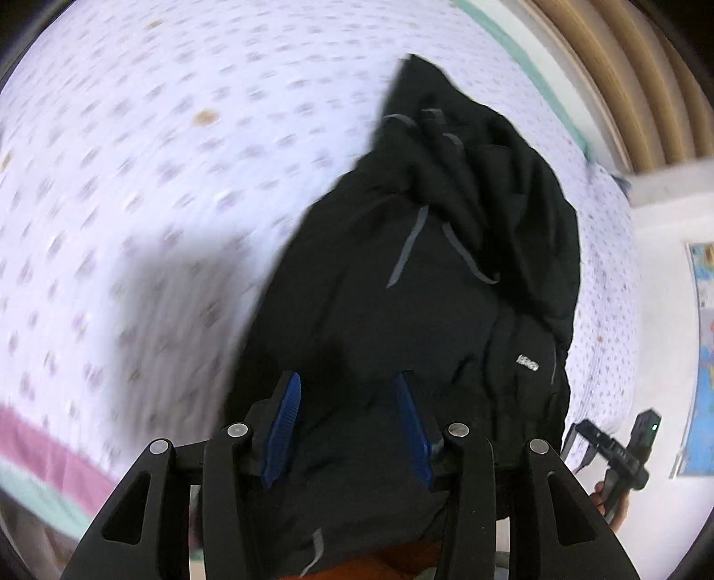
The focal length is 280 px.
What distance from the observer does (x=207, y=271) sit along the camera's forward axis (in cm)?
18.0

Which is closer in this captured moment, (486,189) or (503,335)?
(486,189)

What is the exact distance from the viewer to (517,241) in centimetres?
25.3

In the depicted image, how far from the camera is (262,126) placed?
0.204 m

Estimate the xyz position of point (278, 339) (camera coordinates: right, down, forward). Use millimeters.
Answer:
(-53, 27, 190)

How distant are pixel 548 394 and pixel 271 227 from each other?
0.480 metres

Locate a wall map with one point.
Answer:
[704,357]

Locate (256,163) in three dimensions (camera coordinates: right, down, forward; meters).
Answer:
(-0.081, -0.118, 0.201)

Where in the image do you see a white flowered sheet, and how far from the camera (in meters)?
[133,178], 0.150 meters

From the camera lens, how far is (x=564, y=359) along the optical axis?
40.4 cm

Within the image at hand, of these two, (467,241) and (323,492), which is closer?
(323,492)

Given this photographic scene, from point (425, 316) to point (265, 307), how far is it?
15.1cm

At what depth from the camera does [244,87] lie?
0.633ft

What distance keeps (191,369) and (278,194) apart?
0.153 meters

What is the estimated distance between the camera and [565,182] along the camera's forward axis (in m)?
0.592

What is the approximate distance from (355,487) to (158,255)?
0.239 metres

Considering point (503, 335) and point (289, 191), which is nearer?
point (289, 191)

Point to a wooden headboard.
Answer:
(625,80)

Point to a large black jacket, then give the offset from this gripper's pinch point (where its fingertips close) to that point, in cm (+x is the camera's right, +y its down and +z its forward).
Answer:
(428, 277), offset (7.6, -6.0, 13.7)

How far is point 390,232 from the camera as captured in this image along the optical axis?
0.248 metres

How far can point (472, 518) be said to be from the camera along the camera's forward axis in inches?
1.64
